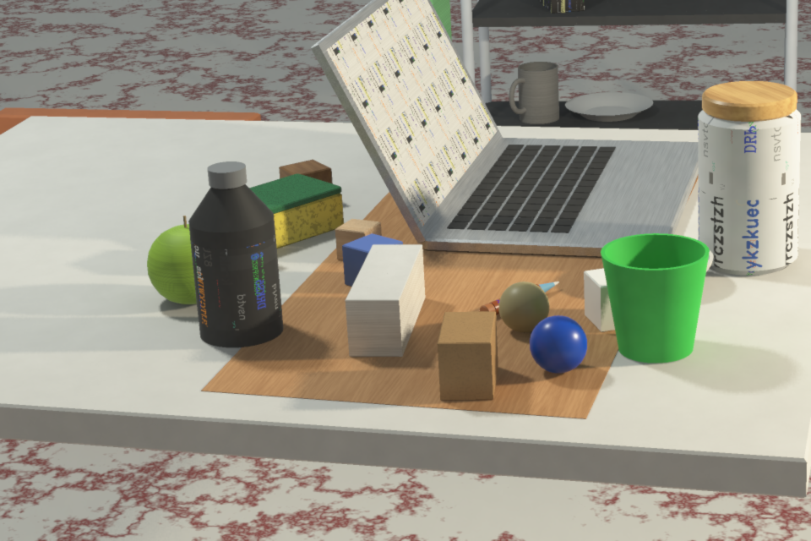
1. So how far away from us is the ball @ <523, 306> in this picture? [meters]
1.42 meters
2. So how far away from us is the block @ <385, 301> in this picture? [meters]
1.39 meters
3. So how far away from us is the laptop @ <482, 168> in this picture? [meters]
1.81 meters
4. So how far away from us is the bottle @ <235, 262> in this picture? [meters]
1.42 meters
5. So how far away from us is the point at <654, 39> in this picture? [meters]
5.11 meters
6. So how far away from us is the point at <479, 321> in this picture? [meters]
1.35 meters
